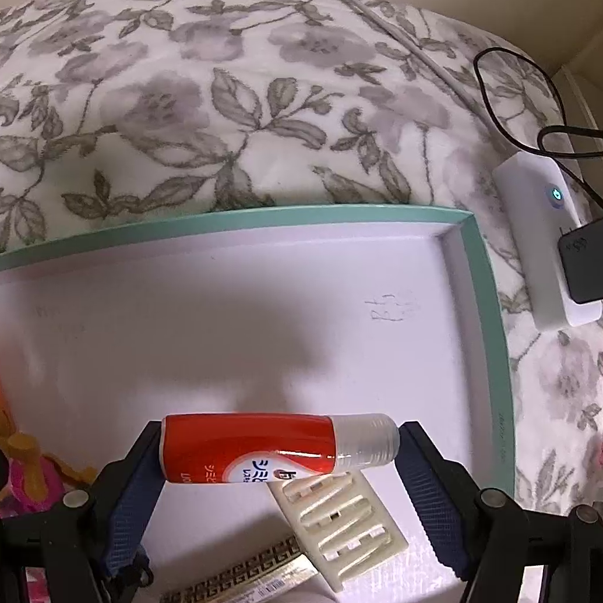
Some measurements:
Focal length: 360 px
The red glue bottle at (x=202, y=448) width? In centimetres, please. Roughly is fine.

2cm

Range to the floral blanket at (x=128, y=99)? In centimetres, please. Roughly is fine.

17cm

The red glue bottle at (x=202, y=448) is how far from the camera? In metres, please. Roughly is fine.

0.10m

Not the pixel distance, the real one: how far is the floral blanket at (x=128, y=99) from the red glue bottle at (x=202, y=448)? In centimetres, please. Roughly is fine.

20cm

